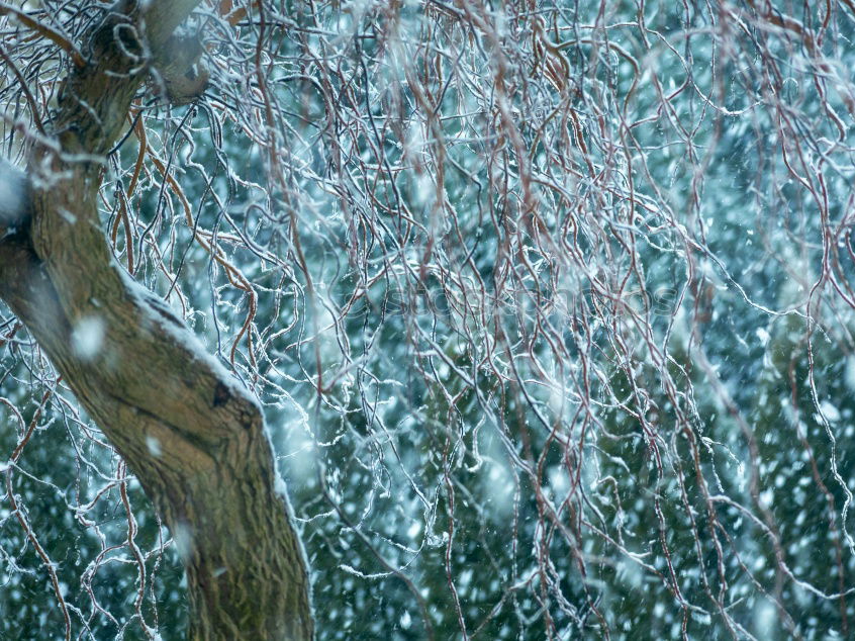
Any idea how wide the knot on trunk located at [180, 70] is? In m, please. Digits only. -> 0.09
